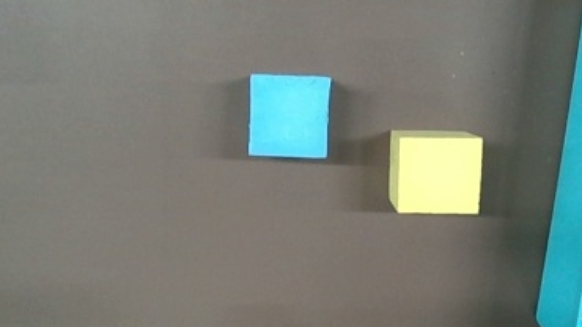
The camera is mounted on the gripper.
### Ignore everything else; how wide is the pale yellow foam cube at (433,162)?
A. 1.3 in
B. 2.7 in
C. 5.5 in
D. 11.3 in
B.

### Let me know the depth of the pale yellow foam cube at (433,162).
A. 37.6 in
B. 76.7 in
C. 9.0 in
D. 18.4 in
D.

